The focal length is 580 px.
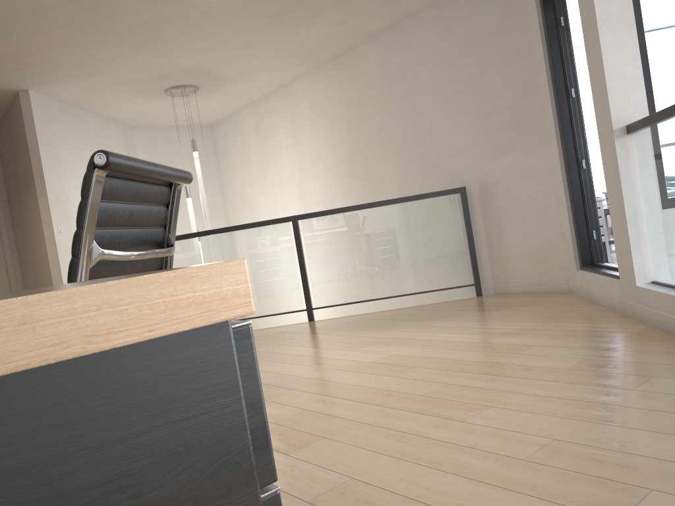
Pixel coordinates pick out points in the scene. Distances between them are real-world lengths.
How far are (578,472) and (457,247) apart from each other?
3.77m

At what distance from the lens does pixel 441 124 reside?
17.9 ft

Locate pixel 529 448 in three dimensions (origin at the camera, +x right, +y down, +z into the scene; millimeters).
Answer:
(601, 611, 1827)

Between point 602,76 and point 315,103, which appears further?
point 315,103

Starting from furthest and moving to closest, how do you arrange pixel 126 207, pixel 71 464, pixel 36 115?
pixel 36 115 > pixel 126 207 > pixel 71 464

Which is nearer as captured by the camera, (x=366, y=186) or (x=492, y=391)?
(x=492, y=391)

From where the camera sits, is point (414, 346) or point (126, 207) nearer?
point (126, 207)

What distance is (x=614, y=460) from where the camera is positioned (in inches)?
65.0

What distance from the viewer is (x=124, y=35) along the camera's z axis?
16.1 ft

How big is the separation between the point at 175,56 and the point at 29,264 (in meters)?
3.01

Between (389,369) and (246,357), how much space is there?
2.79 m

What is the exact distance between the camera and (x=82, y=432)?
0.35m

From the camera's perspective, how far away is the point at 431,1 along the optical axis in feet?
17.3

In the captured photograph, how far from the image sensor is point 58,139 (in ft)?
20.5

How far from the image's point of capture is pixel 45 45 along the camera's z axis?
4.85 metres

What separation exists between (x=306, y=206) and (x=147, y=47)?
2737mm

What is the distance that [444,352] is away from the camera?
3308 millimetres

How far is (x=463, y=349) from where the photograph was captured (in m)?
3.31

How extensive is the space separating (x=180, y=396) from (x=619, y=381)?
2330 millimetres

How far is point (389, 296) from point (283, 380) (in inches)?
89.6

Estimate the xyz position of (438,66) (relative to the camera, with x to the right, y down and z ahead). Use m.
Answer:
(0.93, -1.72, 5.39)

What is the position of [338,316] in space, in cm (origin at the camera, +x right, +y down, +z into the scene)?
(1, 77, 711)

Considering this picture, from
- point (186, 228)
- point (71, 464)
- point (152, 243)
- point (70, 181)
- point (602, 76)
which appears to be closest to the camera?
point (71, 464)
